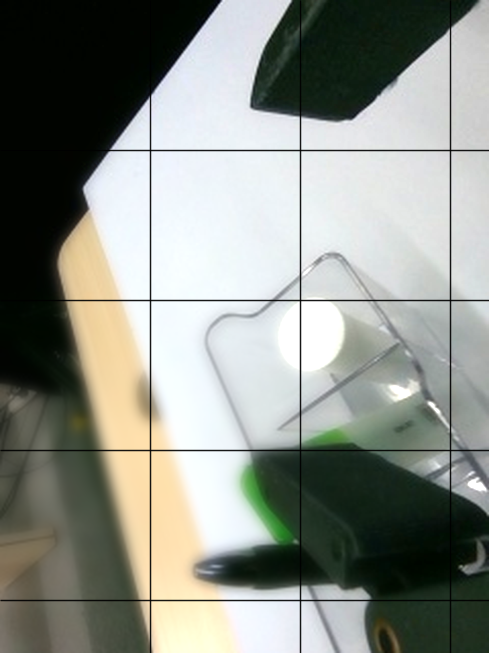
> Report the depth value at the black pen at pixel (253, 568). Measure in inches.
4.7 inches
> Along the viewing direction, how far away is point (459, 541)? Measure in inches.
2.6 inches
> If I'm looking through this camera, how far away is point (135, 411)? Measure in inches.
15.2 inches
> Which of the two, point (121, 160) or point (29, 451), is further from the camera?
Point (29, 451)
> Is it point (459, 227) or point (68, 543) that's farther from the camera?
Point (68, 543)
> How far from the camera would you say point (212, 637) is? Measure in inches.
11.5 inches
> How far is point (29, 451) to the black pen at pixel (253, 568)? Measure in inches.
73.8 inches
